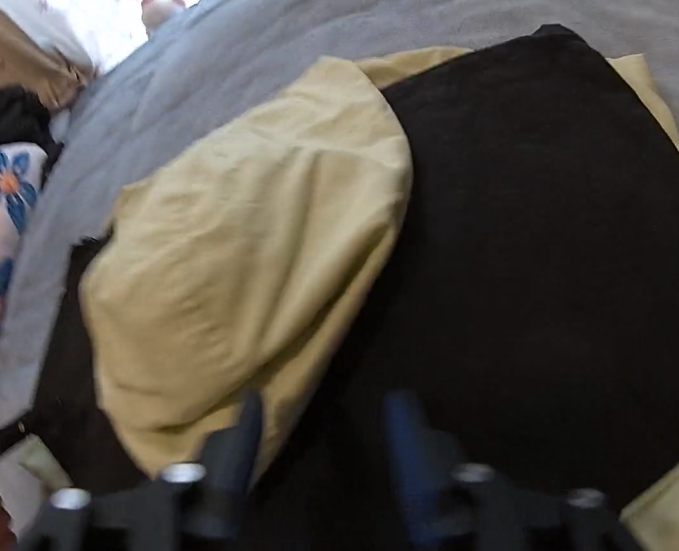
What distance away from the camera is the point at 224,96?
1.361 feet

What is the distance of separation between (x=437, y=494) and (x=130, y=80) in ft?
3.288

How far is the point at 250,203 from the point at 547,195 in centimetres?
14.4

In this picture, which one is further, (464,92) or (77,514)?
(464,92)

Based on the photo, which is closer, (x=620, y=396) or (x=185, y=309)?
(x=620, y=396)

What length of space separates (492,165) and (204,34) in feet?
2.123

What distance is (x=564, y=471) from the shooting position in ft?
0.370

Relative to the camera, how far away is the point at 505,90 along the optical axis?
0.644 feet

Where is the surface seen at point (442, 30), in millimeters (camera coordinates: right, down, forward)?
(88, -207, 275)

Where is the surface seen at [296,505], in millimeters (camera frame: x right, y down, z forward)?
(-20, 107, 159)

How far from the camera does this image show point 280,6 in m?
0.465

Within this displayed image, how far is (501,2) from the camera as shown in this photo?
0.850 ft

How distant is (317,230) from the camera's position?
18.7cm

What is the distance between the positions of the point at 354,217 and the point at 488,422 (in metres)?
0.107

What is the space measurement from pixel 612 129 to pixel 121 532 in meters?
0.242

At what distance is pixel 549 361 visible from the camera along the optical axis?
132 mm

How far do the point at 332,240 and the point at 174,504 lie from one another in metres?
0.135

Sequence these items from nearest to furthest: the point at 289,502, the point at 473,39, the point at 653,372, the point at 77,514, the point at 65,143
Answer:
the point at 77,514, the point at 653,372, the point at 289,502, the point at 473,39, the point at 65,143

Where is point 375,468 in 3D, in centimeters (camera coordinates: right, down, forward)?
(1.6, 8.1, 15.0)

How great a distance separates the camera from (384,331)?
0.571ft

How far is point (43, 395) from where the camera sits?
333mm

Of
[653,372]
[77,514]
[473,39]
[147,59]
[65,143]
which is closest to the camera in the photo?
[77,514]

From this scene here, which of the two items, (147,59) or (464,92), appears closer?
(464,92)
